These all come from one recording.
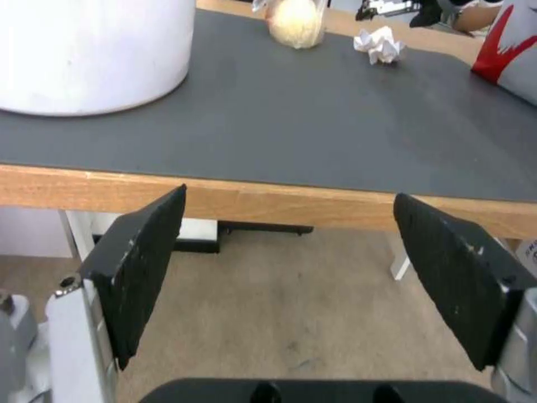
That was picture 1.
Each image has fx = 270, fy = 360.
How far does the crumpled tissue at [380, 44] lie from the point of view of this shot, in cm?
43.0
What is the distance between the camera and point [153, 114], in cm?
21.6
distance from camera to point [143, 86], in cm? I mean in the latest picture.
20.8
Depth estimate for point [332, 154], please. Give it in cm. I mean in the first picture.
22.3
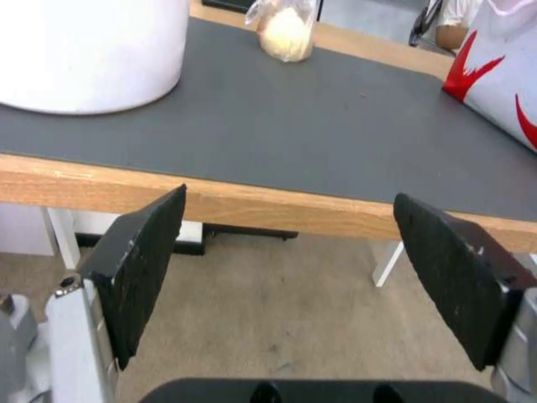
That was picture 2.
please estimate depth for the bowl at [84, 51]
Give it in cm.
18.9
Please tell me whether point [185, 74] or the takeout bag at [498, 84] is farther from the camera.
takeout bag at [498, 84]
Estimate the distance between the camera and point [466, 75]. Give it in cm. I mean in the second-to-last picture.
47.7
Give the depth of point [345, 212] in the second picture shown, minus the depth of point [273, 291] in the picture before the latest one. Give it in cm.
-85.7
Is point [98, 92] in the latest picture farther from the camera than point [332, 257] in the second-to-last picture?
no
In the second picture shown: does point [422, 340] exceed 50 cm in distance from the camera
yes
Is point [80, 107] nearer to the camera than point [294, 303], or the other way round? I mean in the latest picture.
point [80, 107]
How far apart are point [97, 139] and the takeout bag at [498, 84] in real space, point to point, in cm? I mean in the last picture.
53.1
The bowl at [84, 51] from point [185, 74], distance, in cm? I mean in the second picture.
13.8
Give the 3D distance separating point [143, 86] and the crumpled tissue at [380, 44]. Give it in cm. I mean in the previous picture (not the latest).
37.4
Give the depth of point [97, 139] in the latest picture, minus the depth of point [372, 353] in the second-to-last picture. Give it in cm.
-76.2
